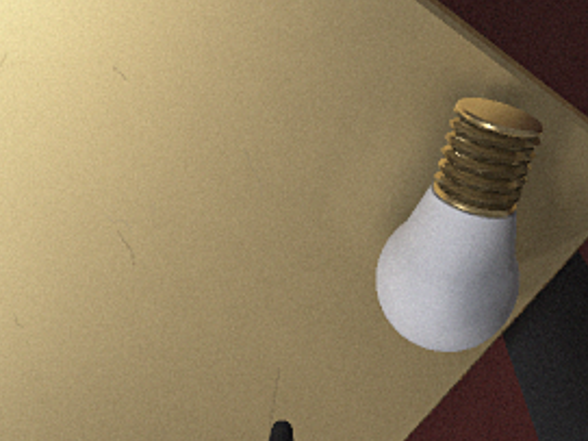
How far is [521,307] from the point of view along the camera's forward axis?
24.2 cm

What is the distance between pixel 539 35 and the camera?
41.50 inches

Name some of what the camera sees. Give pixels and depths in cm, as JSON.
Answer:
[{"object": "bulb", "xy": [463, 233], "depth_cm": 19.0}]

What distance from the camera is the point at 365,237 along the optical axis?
0.23 m

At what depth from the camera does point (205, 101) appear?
21.5cm

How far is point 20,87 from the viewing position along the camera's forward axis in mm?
217
